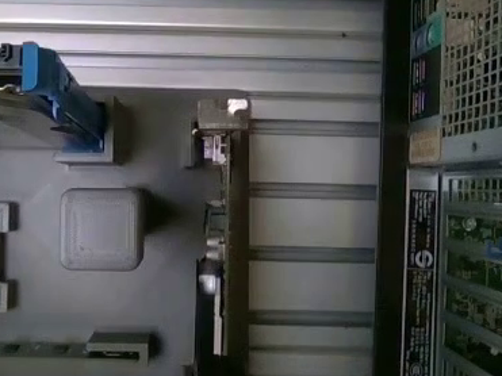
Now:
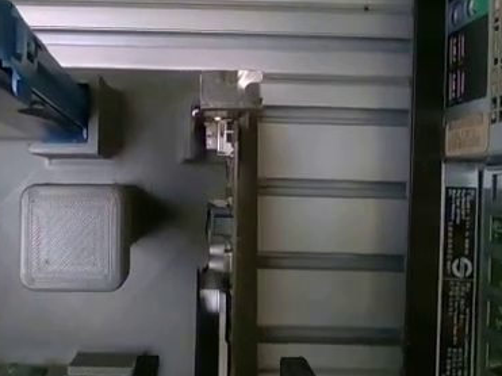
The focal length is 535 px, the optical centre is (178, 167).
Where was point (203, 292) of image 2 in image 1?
[201, 278]
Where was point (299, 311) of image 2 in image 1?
[285, 297]
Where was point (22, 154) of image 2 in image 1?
[46, 162]
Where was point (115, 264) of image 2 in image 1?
[131, 255]
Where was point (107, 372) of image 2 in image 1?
[120, 347]
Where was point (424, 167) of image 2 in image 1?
[391, 172]
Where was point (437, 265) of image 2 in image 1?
[403, 257]
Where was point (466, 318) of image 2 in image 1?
[427, 302]
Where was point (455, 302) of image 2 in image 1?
[418, 288]
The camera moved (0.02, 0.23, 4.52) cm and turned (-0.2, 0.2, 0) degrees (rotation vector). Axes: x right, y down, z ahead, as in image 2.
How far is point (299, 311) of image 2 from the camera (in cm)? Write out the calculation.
Same point in image 1: (285, 297)
Lens distortion: small
With the camera's turn undone = (285, 297) rotated by (0.2, -0.2, 0) degrees = (283, 295)
Shift in x = 283 - 299 = -16 px
Pixels from centre = 283 - 178 = 105 px
Depth = (focal length * move right - pixels from centre * move ahead) / shift = (535 * 0.02 - 105 * 4.52) / (-16) = (10.7 - 474.6) / (-16) = -463.9 / (-16) = 29.0 cm
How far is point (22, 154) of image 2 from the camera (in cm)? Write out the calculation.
Same point in image 1: (46, 162)
Lens distortion: small
With the camera's turn undone = (46, 162) rotated by (0.2, -0.2, 0) degrees = (44, 160)
Shift in x = 44 - 22 = 22 px
Pixels from centre = 44 - 178 = -134 px
Depth = (focal length * move right - pixels from centre * move ahead) / shift = (535 * 0.02 - (-134) * 4.52) / 22 = (10.7 - (-605.68)) / 22 = 616.38 / 22 = 28.0 cm
